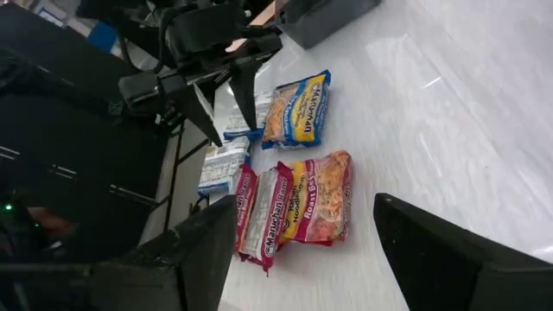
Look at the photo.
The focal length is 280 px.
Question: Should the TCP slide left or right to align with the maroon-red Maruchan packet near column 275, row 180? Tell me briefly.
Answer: Left, that's it.

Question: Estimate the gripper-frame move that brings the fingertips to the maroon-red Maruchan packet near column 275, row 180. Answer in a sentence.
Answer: It's 14 mm left, 105 mm down and 242 mm forward in the gripper's frame.

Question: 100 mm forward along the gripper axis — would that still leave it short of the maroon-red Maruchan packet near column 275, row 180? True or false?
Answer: True

